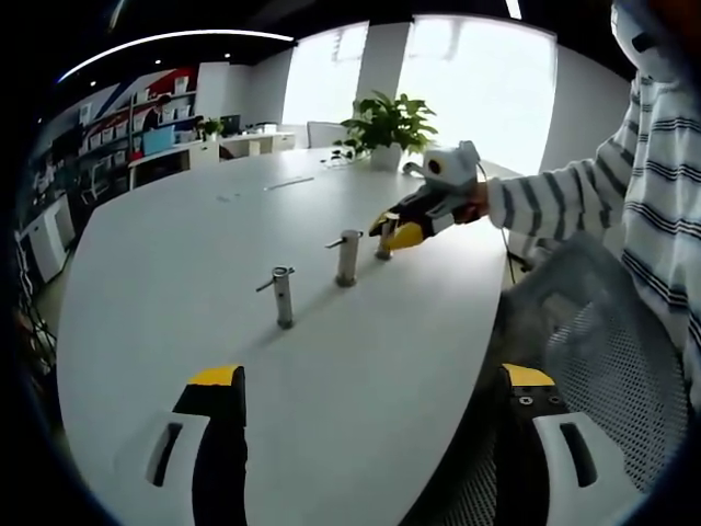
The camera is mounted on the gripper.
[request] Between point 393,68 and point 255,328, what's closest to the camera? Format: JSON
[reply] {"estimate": "point 255,328"}
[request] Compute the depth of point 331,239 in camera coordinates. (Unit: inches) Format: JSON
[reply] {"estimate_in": 14.3}
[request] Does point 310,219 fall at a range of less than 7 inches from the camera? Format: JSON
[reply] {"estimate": false}
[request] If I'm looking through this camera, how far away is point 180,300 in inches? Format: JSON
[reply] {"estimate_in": 8.0}
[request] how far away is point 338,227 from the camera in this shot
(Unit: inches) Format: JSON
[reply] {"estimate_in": 15.9}
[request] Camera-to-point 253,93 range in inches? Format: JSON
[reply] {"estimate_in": 140.7}
